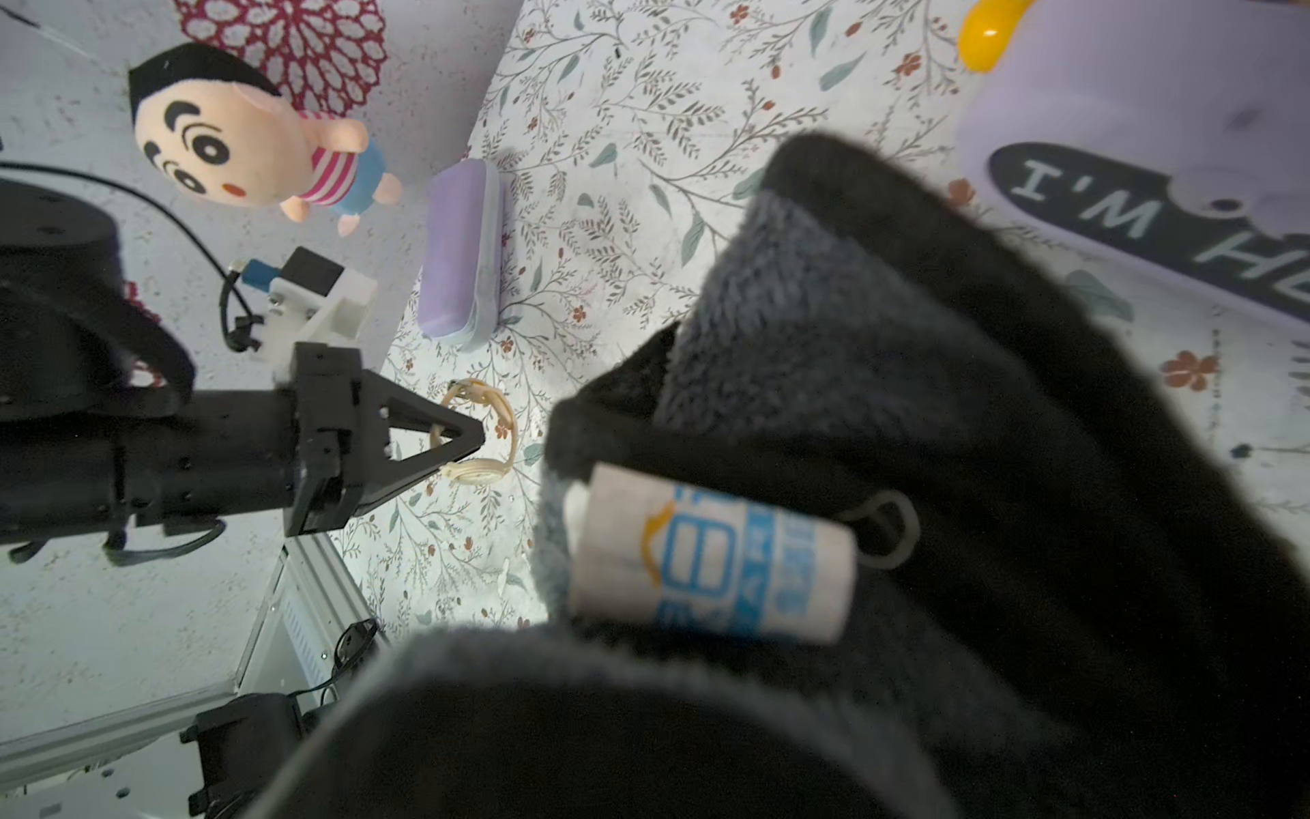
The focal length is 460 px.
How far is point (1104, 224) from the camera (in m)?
0.192
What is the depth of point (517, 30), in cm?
50.7
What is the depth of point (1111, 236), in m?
0.196
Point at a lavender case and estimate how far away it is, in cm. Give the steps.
Location: (460, 248)
Edges: (454, 345), (475, 158)
Apparent size = √((475 - 454)² + (345 - 158)²) = 188 px
Physical size ≈ 17.5 cm
Distance from the camera = focal length · physical size / apparent size = 460 · 17.5 / 188 = 42.8 cm
